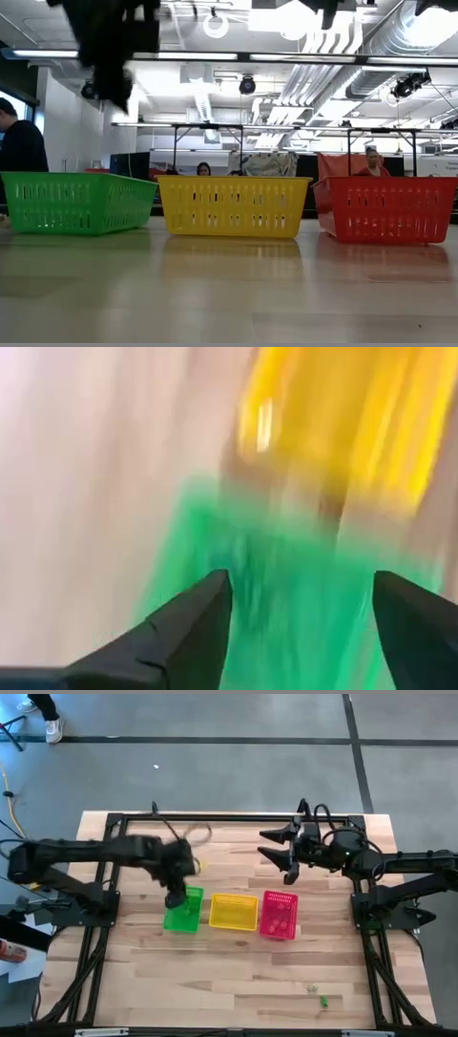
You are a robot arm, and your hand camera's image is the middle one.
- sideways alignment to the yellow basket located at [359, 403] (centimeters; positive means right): 5.3
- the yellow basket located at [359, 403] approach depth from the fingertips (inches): 8.0
